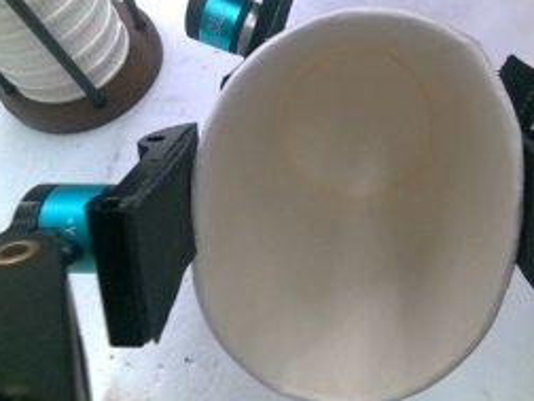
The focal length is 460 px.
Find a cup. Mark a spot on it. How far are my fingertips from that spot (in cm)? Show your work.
Where the fingertips would meet: at (344, 180), depth ≈ 11.4 cm
Cup: at (359, 175), depth ≈ 14.7 cm
Ahead = object depth - fingertip depth = 14.7 - 11.4 = 3.3 cm
Right of the fingertips ≈ 0.8 cm
Down from the fingertips ≈ 0.0 cm
Straight-line distance = √(ahead² + right² + down²) = √(3.3² + 0.8² + 0.0²) = 3.4 cm
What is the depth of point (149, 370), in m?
0.216
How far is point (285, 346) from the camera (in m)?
0.098
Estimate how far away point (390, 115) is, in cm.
13.8
